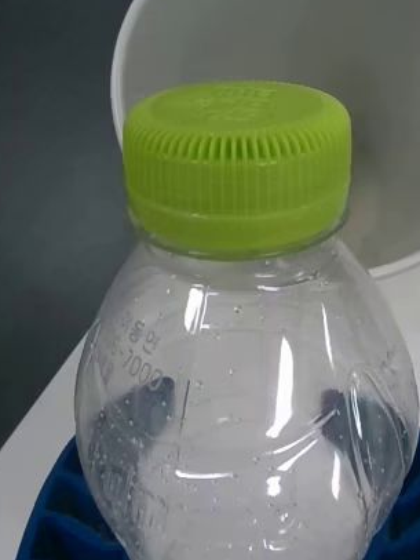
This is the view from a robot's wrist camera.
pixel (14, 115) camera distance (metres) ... 1.340
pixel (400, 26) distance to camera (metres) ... 0.321
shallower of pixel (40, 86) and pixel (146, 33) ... pixel (146, 33)
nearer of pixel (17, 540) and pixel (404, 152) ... pixel (404, 152)
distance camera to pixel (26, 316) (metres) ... 1.288
